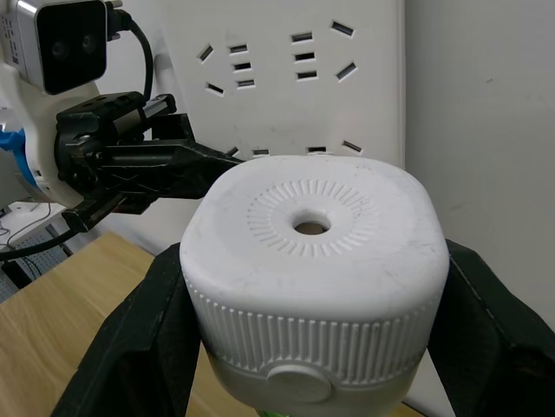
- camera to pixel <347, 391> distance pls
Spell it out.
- Seven centimetres.
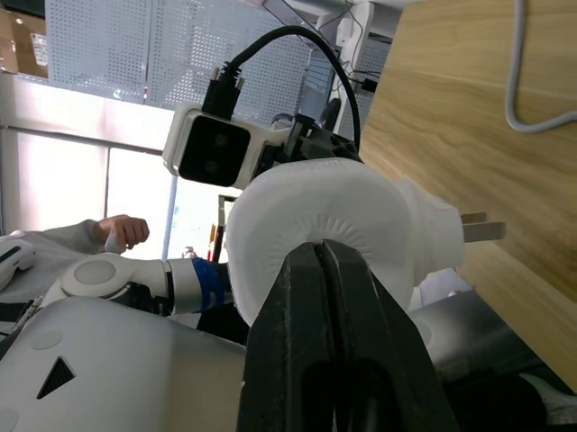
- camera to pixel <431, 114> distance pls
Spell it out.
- Forty-eight centimetres.
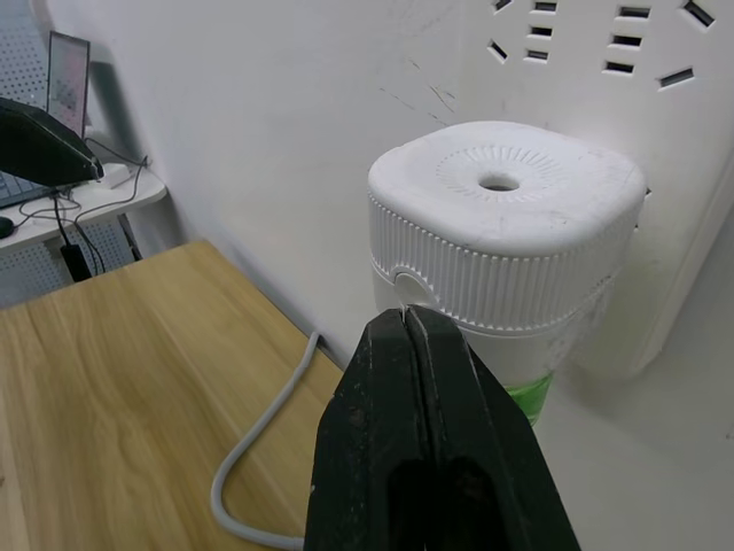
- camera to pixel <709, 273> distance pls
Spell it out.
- Fourteen centimetres.
